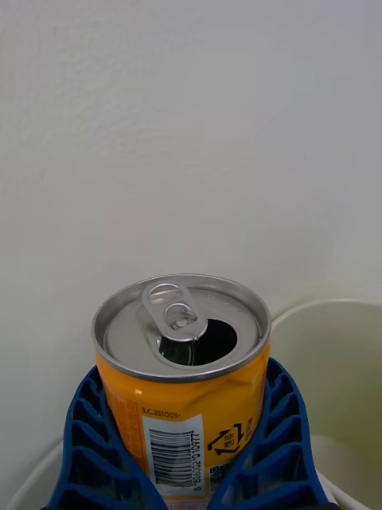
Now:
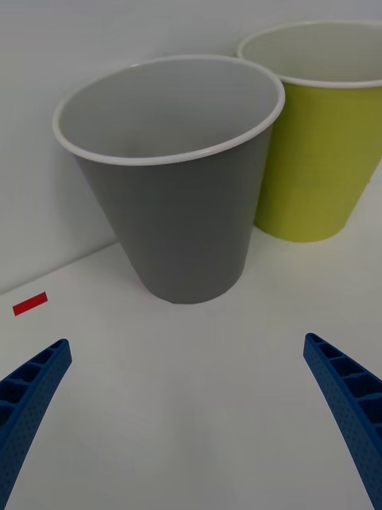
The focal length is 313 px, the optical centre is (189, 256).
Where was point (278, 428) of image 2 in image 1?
out of view
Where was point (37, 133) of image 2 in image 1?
out of view
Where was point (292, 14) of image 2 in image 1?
[307, 293]
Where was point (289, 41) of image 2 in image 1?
[307, 322]
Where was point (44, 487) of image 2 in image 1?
out of view
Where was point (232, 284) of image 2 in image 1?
out of view
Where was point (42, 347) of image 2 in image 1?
out of view
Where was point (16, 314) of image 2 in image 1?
out of view
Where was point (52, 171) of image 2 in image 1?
out of view
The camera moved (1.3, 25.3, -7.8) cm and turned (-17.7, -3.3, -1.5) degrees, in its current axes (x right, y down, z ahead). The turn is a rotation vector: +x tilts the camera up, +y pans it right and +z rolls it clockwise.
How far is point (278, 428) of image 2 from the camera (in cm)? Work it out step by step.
In image 1: out of view, so can't triangulate
Depth ≈ 30.3 cm
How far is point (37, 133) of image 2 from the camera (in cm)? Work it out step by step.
In image 1: out of view, so can't triangulate
Depth ≈ 33.7 cm
